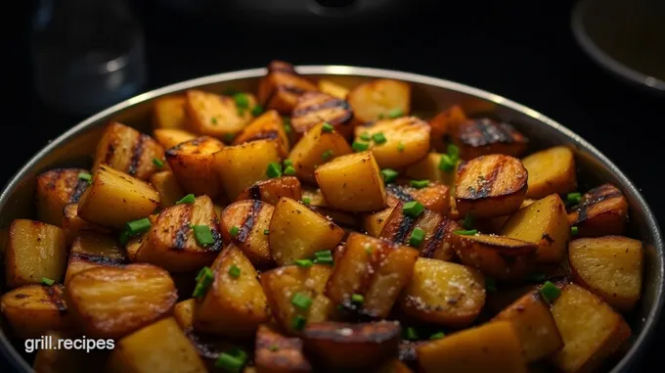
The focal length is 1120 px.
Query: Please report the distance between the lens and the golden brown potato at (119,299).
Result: approximately 18.7 inches
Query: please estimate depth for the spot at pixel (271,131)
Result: approximately 22.9 inches
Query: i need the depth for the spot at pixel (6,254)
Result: approximately 20.7 inches
